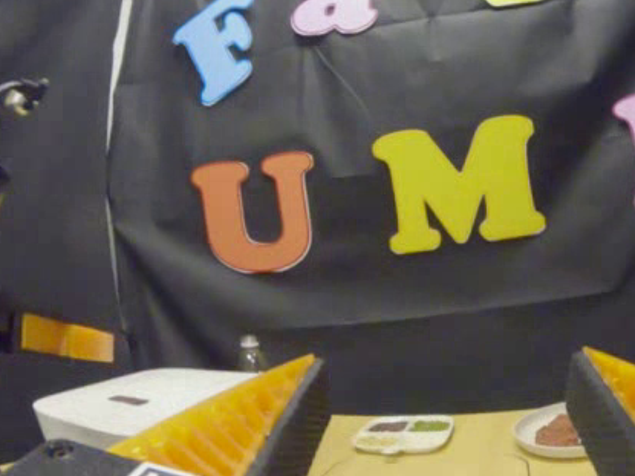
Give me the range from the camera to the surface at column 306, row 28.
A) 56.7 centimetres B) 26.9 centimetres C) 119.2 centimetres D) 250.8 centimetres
C
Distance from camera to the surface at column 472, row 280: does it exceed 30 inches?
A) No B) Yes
B
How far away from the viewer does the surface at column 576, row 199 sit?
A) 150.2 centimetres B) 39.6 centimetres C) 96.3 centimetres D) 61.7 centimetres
C
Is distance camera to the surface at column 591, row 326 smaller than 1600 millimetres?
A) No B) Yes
B
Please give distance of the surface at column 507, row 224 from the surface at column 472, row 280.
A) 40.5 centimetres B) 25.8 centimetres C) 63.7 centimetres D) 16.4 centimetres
D
